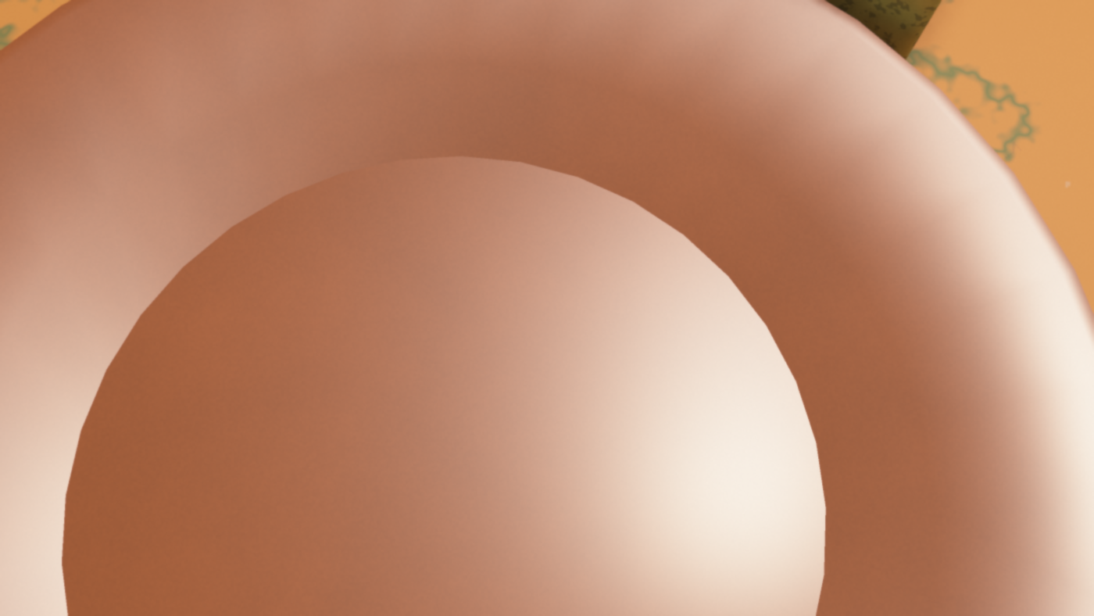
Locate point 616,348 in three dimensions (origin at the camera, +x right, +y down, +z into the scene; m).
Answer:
(0.014, 0.008, 0.224)

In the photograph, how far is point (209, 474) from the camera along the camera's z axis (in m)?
0.215

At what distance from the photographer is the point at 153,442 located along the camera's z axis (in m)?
0.217

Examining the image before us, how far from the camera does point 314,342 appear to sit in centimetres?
22.3

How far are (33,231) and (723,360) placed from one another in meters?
0.138

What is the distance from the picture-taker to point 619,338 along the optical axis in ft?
0.736

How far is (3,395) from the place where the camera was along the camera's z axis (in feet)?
0.704

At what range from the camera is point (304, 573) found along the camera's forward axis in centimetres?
20.9

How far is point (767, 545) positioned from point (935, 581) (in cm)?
3.0

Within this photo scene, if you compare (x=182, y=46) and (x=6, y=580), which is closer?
(x=6, y=580)

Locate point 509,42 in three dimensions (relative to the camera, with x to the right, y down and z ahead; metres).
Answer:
(-0.008, -0.056, 0.236)

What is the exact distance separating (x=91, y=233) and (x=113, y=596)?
0.232 feet

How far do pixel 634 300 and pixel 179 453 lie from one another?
94 millimetres

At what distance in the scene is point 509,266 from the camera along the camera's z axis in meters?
0.229

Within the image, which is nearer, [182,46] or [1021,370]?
[1021,370]

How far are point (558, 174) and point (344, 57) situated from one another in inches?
2.01

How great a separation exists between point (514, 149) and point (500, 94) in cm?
1.2

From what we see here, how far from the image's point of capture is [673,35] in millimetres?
233

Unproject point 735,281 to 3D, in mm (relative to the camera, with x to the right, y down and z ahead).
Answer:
(38, -5, 228)

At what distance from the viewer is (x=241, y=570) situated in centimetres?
21.0
